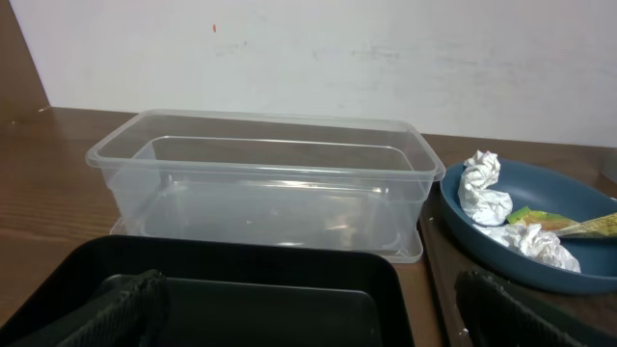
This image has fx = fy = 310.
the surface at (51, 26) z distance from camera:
57.0 centimeters
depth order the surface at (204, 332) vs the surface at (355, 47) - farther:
the surface at (355, 47)
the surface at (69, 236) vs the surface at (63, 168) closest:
the surface at (69, 236)
